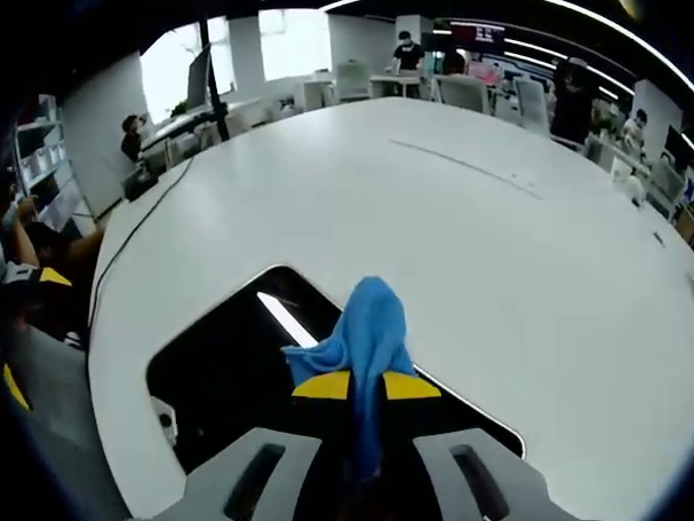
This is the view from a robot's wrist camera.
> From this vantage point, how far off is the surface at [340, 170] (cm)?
32 centimetres or so.
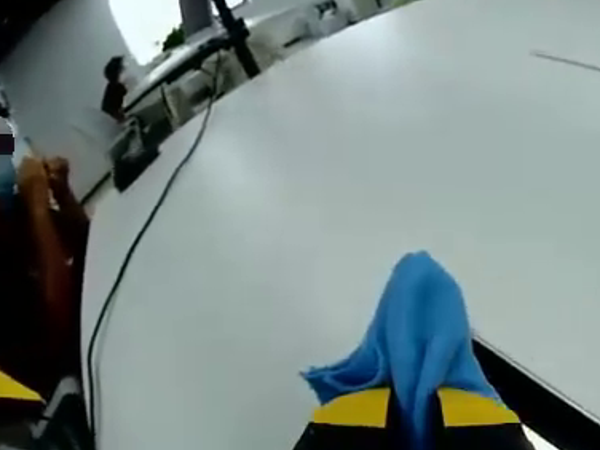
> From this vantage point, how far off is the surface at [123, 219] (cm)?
41 centimetres or so.
